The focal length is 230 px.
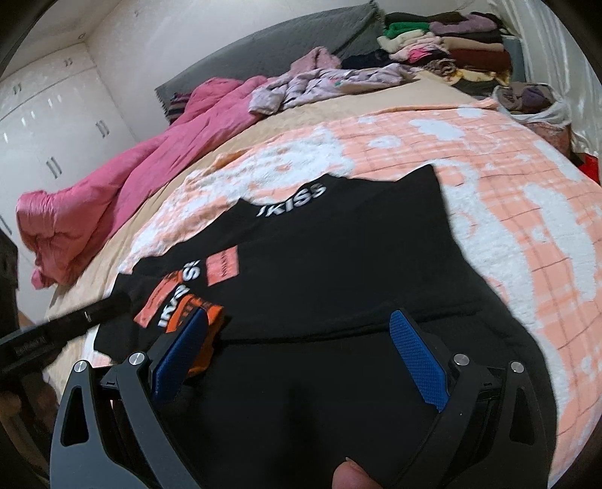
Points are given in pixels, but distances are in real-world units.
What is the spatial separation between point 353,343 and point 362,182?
199 millimetres

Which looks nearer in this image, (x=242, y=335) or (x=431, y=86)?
(x=242, y=335)

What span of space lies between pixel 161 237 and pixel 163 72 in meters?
2.438

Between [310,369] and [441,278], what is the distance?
125 millimetres

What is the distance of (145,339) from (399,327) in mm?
254

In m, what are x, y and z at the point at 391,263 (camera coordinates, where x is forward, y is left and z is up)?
(0.189, -0.079, -0.015)

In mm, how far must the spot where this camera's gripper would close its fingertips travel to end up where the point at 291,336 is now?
59

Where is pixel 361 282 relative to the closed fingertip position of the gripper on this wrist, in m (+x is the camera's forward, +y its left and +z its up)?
(0.059, -0.051, 0.006)

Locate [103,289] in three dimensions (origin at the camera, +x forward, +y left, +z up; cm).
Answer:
(38.4, 45.4, -9.9)

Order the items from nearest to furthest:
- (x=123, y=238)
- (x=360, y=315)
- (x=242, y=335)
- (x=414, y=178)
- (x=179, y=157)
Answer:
(x=360, y=315) → (x=242, y=335) → (x=414, y=178) → (x=123, y=238) → (x=179, y=157)

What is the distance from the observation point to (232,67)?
1461mm

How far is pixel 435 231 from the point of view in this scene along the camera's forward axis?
0.189 meters

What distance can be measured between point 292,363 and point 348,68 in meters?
1.797

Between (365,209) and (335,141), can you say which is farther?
(335,141)

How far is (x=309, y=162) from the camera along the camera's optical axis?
39.0 centimetres

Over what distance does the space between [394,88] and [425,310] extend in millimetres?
855

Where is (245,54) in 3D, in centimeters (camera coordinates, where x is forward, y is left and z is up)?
(139.9, 45.3, 161.7)

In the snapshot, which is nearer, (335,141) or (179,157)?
(335,141)

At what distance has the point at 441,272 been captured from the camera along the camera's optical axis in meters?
0.163

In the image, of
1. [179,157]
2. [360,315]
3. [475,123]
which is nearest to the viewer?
[360,315]

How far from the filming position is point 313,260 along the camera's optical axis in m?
0.223

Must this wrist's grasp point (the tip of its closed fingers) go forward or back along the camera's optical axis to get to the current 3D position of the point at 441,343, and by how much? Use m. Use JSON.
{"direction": "back", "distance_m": 0.053}

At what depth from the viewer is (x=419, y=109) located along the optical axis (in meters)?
0.457

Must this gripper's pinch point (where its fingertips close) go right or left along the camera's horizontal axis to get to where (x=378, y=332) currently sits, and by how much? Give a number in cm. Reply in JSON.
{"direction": "right", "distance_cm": 5.7}

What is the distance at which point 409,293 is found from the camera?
0.165 m

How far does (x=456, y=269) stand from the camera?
0.517ft

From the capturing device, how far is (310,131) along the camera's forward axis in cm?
51.5
